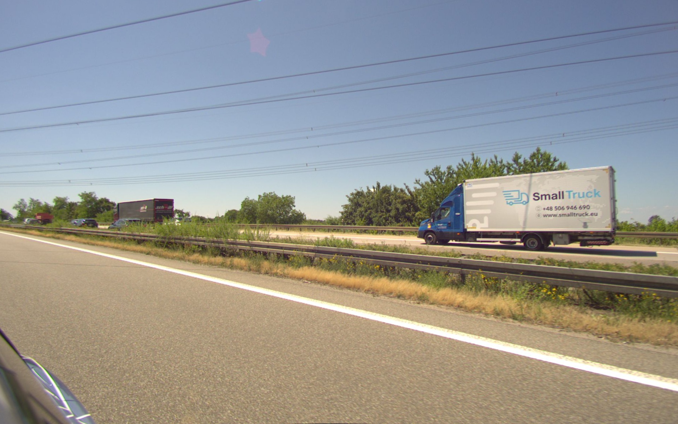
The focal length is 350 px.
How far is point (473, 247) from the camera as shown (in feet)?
60.2

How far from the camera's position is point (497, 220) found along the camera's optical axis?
672 inches

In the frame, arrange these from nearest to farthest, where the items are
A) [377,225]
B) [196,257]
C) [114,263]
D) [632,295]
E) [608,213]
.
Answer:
[632,295], [114,263], [196,257], [608,213], [377,225]

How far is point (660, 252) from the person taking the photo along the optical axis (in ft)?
50.1

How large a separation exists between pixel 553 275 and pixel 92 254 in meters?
16.4

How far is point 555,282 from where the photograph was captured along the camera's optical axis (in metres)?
5.73

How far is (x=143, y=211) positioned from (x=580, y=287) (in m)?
51.4

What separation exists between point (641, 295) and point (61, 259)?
53.4 feet

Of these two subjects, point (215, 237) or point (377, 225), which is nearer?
point (215, 237)

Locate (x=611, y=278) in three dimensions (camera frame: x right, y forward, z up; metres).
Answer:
(4.14, 5.26, -0.98)

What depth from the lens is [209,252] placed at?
13.2 meters

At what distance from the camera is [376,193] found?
37.8m

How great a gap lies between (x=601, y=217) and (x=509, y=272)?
36.8 feet

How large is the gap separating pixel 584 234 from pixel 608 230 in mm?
842

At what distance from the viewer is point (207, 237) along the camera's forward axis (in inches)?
508

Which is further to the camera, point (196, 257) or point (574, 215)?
point (574, 215)

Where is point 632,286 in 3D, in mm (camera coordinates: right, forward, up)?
(4286, 5058, -1048)

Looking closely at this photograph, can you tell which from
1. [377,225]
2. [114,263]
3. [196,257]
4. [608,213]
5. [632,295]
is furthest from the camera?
[377,225]

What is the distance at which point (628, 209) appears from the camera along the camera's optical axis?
13.7 metres

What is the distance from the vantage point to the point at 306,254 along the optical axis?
9621mm

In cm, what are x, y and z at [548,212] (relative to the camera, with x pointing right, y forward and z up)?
(944, 1547, -6)

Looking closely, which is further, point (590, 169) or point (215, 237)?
point (590, 169)

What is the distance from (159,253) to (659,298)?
1506 cm
